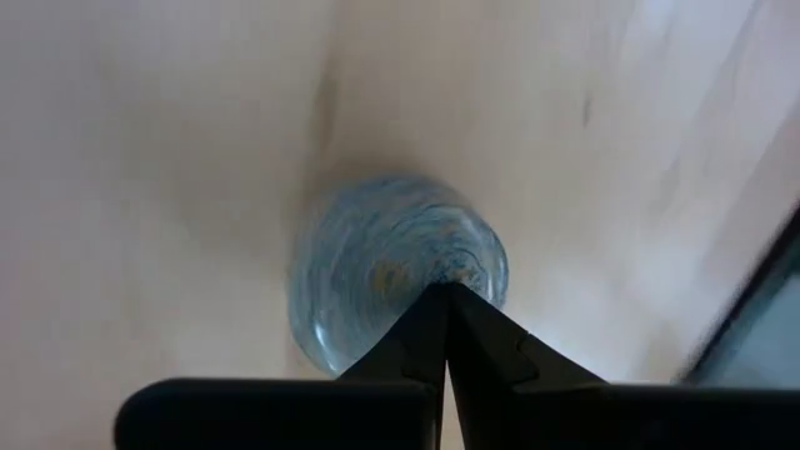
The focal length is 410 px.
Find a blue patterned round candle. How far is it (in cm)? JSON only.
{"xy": [395, 236], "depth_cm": 10.4}
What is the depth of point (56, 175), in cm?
9.4
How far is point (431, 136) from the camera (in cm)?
11.1
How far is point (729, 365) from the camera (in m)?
0.207
